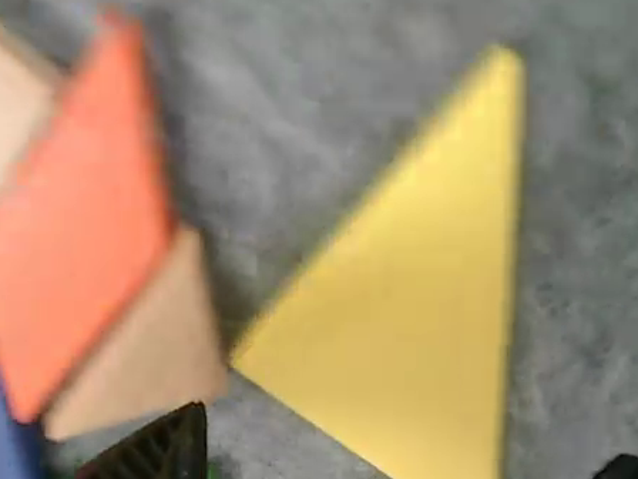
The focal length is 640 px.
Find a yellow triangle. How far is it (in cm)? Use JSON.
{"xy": [383, 342], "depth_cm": 12.3}
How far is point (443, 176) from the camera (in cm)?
10.8
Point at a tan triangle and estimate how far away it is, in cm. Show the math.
Position in the image: (158, 361)
Edges: (114, 328), (210, 398)
Size in the image = √((210 − 114)² + (398 − 328)²) = 119 px
Actual size ≈ 2.4 cm
Depth = focal length × actual size / size in the image = 640 × 2.4 / 119 = 12.9 cm
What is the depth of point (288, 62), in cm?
10.4
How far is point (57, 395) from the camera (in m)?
0.13
